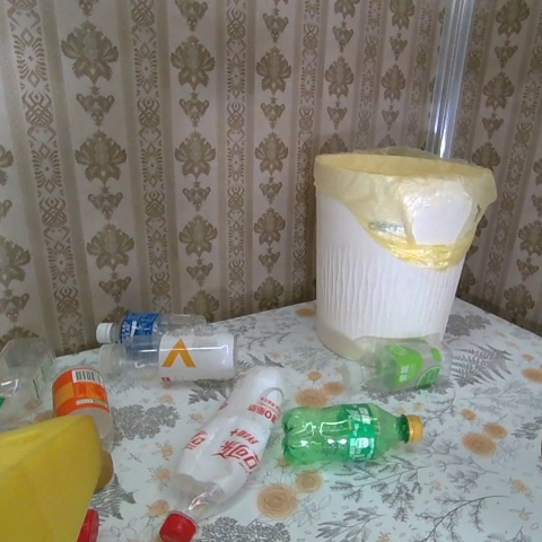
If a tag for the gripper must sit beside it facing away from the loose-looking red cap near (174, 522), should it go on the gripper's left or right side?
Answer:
right
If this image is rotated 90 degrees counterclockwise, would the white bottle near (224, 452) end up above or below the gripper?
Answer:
below
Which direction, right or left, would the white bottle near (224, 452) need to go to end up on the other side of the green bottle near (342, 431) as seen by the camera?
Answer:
right
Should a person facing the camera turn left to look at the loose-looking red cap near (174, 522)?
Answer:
no
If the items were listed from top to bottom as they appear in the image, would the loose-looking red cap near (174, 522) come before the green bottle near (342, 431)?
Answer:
no
